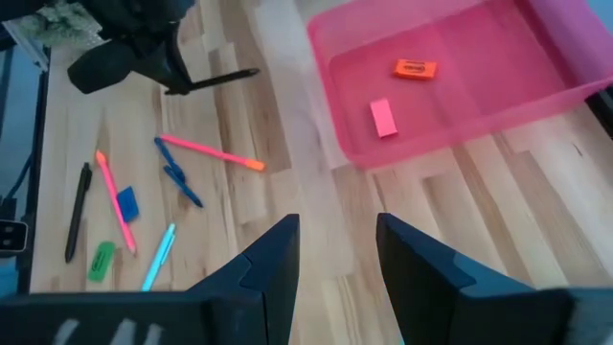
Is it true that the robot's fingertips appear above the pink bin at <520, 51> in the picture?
no

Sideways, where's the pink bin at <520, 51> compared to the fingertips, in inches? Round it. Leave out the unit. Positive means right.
9

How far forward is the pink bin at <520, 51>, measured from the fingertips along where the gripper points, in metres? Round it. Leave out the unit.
0.29

